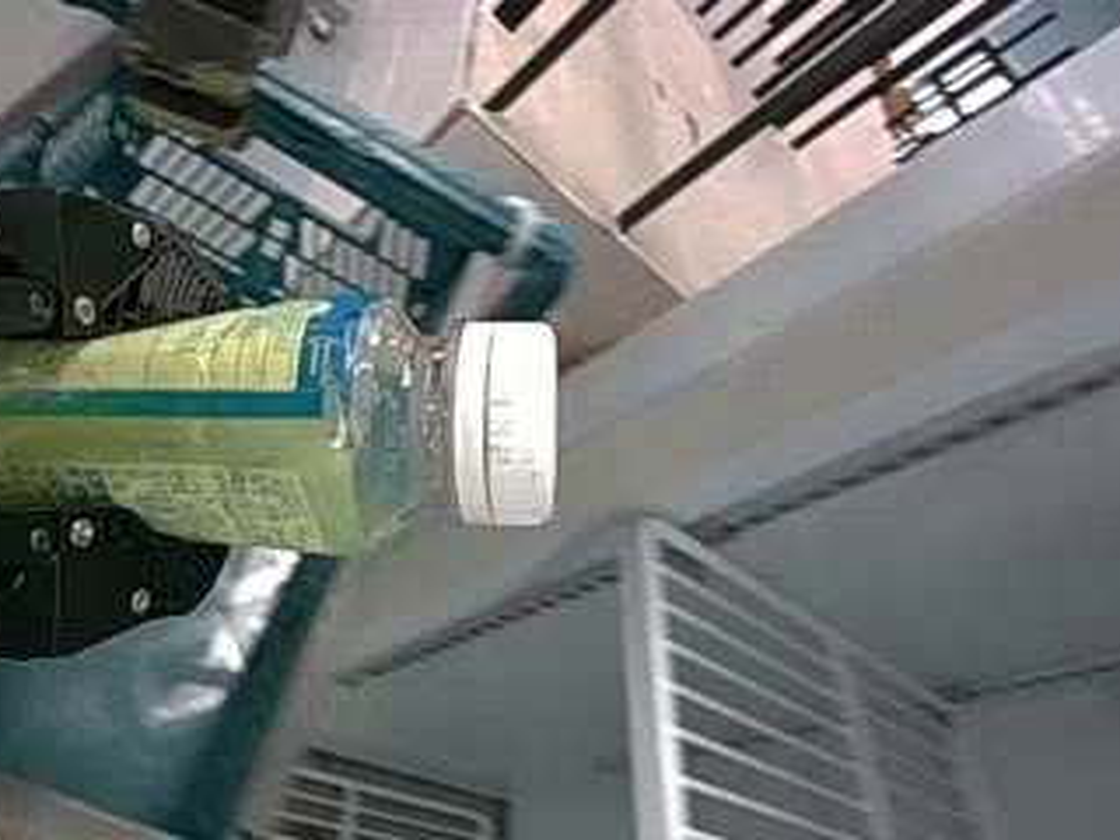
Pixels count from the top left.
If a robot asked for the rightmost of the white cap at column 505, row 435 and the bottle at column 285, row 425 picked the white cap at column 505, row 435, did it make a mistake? No.
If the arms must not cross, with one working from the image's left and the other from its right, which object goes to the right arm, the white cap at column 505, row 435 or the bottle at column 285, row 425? The white cap.
